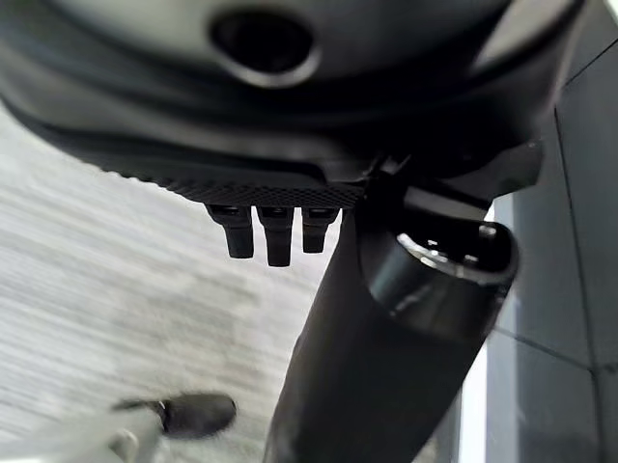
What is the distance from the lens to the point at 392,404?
2.95 inches

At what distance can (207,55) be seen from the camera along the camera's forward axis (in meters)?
0.048

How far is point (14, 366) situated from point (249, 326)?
363 mm

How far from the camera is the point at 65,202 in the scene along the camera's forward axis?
53.7 centimetres

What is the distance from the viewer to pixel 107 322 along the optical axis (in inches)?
19.86

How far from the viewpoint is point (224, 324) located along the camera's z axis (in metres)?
0.566

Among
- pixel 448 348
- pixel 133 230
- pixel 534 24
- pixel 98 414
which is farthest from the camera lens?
pixel 133 230

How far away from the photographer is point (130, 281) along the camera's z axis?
0.535 m

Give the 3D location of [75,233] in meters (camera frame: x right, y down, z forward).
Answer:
(-0.446, -0.016, 0.527)

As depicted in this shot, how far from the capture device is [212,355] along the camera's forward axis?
544 millimetres

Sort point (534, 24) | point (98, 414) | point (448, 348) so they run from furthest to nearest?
point (98, 414), point (448, 348), point (534, 24)

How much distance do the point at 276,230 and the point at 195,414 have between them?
19.70 inches

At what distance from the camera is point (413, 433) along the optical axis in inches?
2.98

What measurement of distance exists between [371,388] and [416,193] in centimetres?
5.1

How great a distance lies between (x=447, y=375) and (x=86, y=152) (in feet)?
0.322

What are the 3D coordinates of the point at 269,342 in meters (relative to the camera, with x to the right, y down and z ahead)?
(-0.107, 0.200, 0.585)

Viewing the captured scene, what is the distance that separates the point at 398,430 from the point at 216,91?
0.290 feet

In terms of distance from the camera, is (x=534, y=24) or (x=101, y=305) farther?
(x=101, y=305)

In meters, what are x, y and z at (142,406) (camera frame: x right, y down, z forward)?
(-0.301, 0.272, 0.487)

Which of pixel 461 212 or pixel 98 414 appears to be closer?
pixel 461 212

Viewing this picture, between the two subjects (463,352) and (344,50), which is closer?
(344,50)

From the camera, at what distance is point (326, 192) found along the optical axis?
0.083 m
